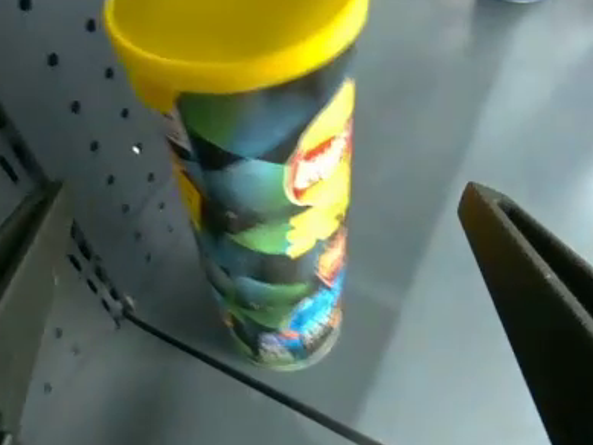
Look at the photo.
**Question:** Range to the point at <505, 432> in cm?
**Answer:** Estimated at 25.9 cm.

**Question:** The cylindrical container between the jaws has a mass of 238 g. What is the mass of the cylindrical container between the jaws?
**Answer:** 238 g

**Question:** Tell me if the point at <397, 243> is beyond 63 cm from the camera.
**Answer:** no

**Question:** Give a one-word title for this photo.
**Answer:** Can

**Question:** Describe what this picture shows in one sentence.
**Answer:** A colourful cylindrical can with a yellow top stands on a grey metal surface beside a perforated panel, between two dark gripper jaws.

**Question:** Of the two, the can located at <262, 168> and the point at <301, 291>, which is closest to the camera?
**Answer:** The can located at <262, 168> is closer.

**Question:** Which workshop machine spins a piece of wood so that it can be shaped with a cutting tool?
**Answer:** A lathe

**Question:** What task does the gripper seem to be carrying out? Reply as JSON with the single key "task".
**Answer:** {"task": "reaching to grasp a can on a shelf"}

